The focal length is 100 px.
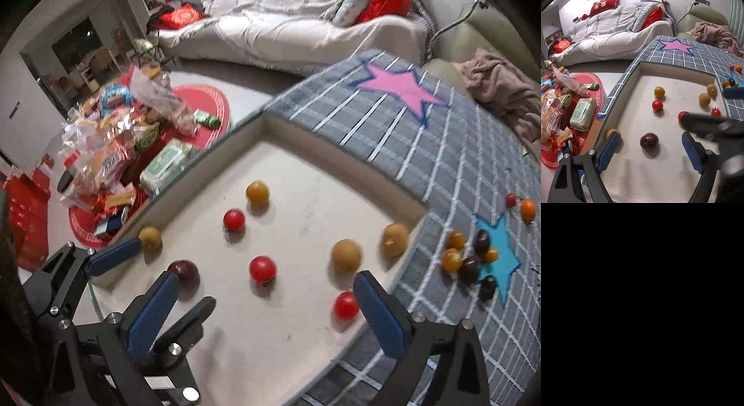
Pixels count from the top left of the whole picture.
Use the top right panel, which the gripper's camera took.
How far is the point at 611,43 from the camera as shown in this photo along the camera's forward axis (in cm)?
95.1

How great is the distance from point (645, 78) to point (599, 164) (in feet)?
0.700

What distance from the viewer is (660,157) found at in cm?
12.6

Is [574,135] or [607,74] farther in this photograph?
[607,74]

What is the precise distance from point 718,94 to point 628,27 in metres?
1.263

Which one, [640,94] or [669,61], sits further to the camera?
[669,61]

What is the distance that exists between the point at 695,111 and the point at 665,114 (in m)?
0.063

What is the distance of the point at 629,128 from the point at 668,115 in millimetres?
73

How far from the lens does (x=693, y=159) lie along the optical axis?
69 mm

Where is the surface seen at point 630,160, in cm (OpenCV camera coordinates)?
(-2.0, 8.9, 12.7)

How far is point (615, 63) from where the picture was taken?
1329 mm

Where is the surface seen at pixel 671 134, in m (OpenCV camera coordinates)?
(0.047, 0.054, 0.146)

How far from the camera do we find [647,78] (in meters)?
0.238

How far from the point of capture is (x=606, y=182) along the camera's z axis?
104 mm

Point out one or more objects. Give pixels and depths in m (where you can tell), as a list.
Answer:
- shallow cream tray [665,163]: 0.118 m
- round red table [592,78]: 0.605 m
- yellow tomato [659,92]: 0.184 m
- sofa [618,31]
- dark plum [648,140]: 0.123 m
- tan fruit [609,133]

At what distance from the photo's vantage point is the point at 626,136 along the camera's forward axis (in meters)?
0.152

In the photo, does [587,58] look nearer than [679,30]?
No

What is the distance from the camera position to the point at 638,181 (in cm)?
10.5
